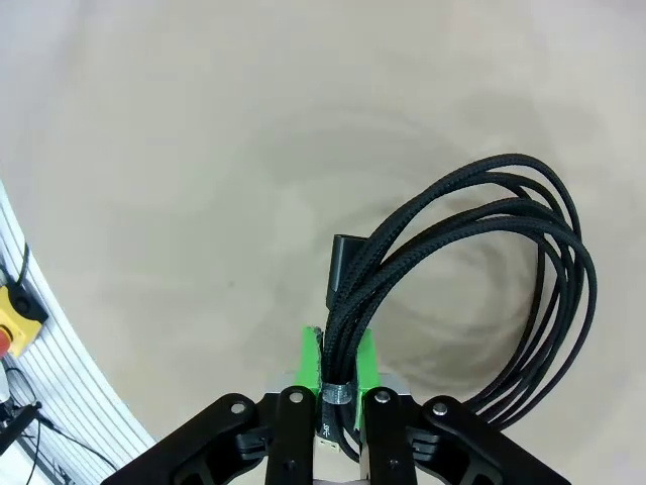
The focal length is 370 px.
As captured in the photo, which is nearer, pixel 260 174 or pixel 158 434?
pixel 260 174

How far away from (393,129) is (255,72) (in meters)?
0.075

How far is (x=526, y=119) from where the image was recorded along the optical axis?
16.0cm

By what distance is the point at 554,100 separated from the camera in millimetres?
155

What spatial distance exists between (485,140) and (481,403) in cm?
13.6

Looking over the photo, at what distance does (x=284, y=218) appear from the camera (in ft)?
0.612

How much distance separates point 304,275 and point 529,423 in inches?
7.57

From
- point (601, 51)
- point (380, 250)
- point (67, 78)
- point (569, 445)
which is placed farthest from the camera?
point (569, 445)

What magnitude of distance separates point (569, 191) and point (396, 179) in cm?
10.0

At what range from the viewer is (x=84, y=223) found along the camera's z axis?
19.9cm

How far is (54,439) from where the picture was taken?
1.633ft

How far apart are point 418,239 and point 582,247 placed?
0.256ft

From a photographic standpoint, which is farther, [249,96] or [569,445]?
[569,445]

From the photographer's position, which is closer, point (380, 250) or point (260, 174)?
point (380, 250)

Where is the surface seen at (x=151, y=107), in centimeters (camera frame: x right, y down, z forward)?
(-9.6, -7.9, 17.6)

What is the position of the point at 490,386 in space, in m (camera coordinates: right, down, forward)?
(0.089, 0.074, 0.175)

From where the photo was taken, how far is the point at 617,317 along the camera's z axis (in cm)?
18.4

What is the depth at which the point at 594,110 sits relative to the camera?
153 mm

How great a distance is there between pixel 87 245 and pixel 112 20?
0.143m

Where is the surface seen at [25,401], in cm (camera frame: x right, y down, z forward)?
(-55.8, 28.2, 47.0)

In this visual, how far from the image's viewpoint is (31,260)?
384mm

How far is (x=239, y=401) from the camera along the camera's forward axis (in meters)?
0.096

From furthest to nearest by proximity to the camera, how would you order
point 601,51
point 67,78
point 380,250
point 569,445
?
point 569,445
point 67,78
point 601,51
point 380,250
